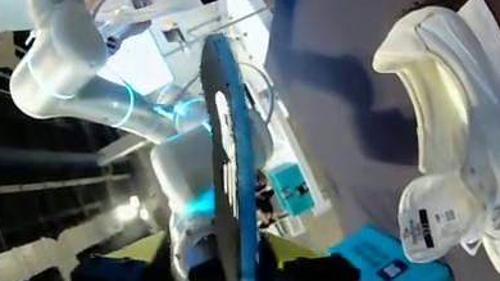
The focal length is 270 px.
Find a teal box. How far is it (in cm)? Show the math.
Location: (287, 181)
Edge pixels: (276, 195), (305, 183)
Size in the image = √((305 - 276)² + (195 - 183)²) = 31 px
Physical size ≈ 18.4 cm
Depth = focal length × physical size / size in the image = 270 × 18.4 / 31 = 160.3 cm
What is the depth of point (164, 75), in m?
2.00
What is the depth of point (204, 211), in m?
0.36
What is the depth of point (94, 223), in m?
5.74
